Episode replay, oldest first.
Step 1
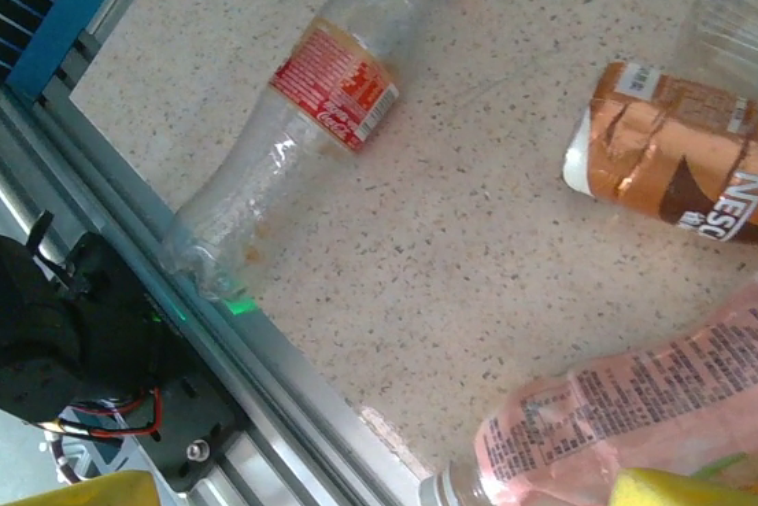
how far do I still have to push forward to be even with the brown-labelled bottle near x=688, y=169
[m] 0.14 meters.
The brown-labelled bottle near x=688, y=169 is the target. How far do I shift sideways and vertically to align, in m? Right 0.12 meters, then up 0.03 meters.
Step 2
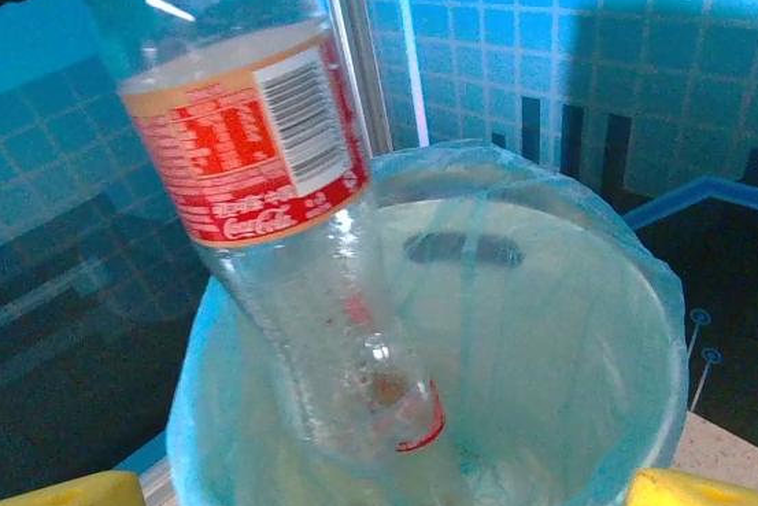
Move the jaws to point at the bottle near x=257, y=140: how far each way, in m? Left 0.03 meters, then up 0.05 meters.
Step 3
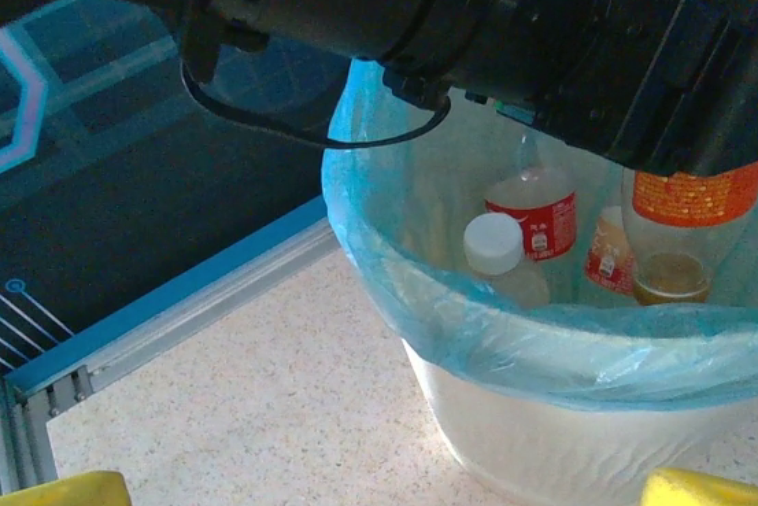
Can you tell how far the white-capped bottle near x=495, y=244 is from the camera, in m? 0.29 meters.
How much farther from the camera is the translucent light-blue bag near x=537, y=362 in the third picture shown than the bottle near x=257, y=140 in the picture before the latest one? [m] 0.05 meters.
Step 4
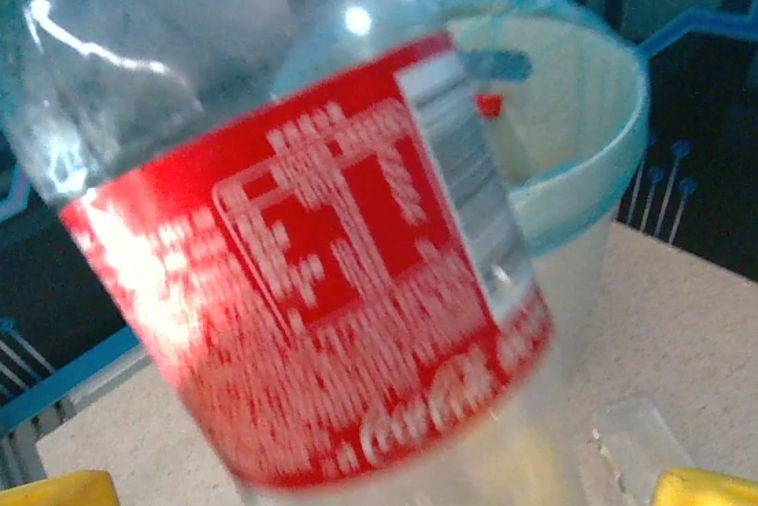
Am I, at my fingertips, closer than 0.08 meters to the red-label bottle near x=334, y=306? Yes.
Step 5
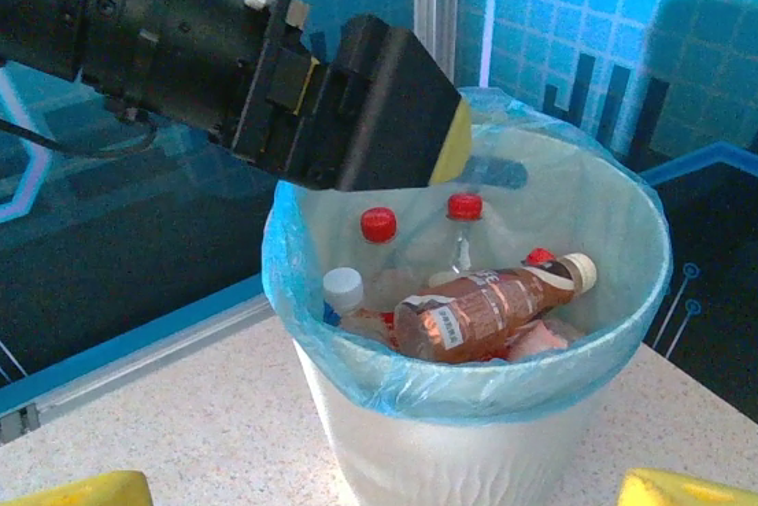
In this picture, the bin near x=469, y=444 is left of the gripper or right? Right.
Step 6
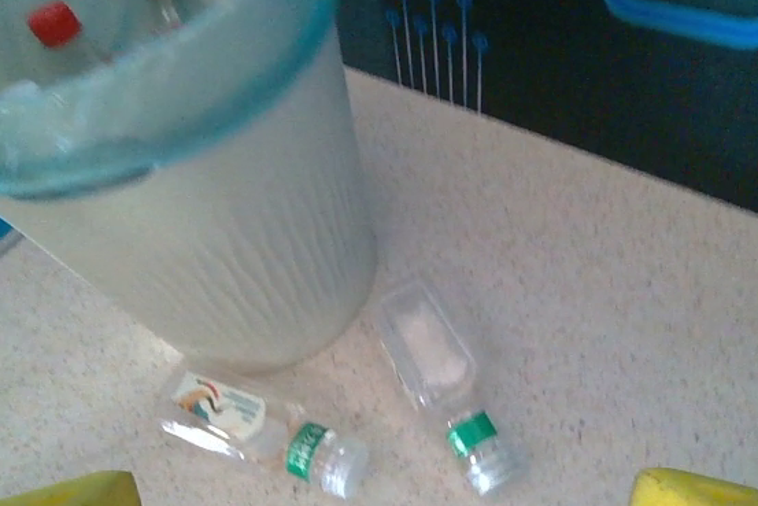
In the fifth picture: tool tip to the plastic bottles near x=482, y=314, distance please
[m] 0.28 meters.
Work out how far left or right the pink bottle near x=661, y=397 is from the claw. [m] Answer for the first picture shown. Right 0.10 meters.
